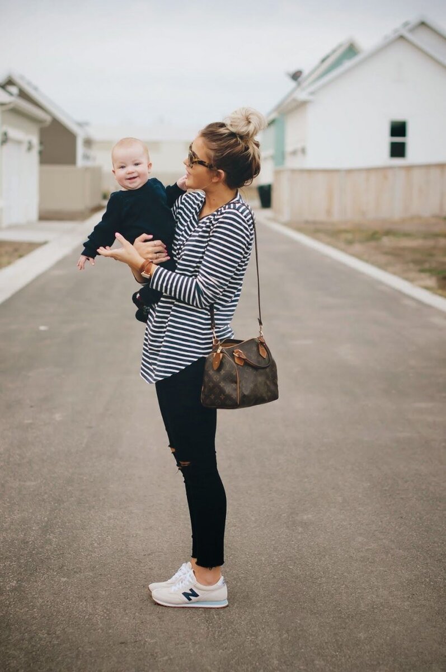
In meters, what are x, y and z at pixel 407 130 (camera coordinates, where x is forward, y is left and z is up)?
(34.47, -7.46, 8.30)

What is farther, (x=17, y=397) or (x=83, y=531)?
(x=17, y=397)

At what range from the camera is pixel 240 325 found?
10211mm

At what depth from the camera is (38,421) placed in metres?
6.20

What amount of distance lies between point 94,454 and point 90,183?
33.1 metres

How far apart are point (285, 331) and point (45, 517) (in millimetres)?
5852

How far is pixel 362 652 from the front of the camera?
119 inches

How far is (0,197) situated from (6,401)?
19339mm

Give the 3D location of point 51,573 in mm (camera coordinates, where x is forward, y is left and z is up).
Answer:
(3662, 735, -1019)

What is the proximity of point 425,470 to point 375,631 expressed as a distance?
86.4 inches

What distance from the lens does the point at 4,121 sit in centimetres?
2552

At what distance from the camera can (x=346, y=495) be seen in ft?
15.7

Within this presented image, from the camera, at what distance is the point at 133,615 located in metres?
3.29

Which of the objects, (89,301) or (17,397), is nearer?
(17,397)

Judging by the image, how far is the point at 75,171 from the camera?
36219mm

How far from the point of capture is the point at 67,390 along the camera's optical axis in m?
7.15

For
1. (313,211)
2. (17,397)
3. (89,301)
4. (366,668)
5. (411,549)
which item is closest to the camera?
(366,668)

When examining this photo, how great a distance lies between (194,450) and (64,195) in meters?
34.9

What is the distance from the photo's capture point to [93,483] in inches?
192

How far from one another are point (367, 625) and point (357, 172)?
29.0 meters

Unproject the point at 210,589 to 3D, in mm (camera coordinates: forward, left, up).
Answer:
(3387, 49, -1005)

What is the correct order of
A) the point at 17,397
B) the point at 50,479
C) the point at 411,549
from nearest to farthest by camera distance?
the point at 411,549 < the point at 50,479 < the point at 17,397
